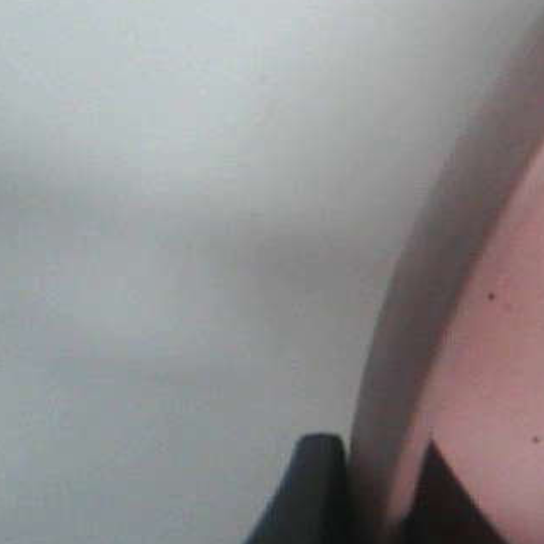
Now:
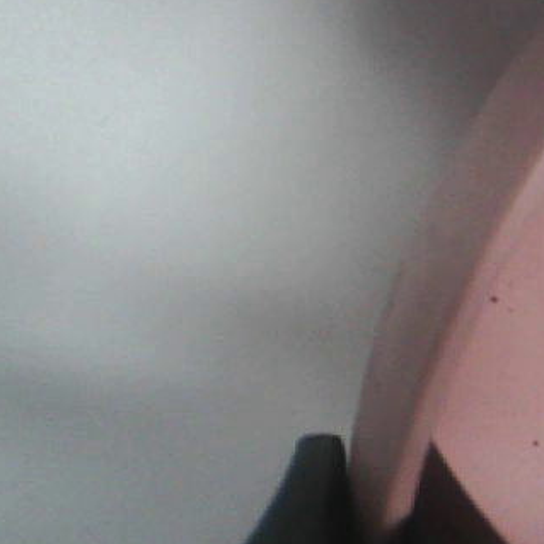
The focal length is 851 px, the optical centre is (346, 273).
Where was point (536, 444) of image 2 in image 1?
moved
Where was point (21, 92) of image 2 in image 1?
out of view
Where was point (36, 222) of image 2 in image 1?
[421, 72]
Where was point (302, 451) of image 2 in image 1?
on the gripper
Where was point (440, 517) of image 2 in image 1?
on the gripper
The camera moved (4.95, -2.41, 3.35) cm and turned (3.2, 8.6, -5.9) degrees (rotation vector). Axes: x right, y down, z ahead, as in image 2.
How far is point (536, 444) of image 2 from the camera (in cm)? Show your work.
Match in image 1: it moved, so can't triangulate
Depth: about 13.4 cm
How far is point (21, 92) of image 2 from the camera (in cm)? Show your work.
Match in image 1: out of view, so can't triangulate
Depth: about 15.0 cm
